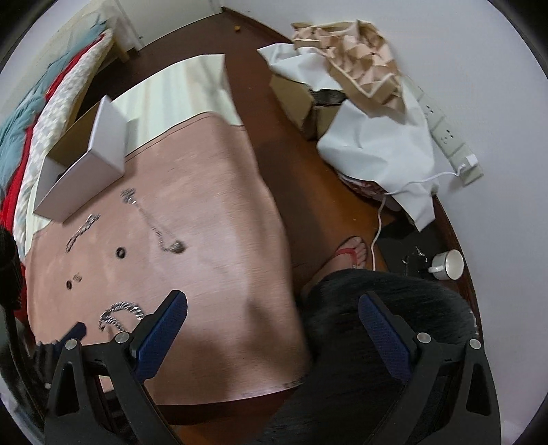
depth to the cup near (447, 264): 45.5 cm
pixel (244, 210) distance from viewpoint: 20.1 cm
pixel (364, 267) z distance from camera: 57.6 cm
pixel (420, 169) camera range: 43.7 cm
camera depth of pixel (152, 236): 20.2 cm
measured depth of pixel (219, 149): 21.8 cm
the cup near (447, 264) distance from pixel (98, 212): 80.1 cm
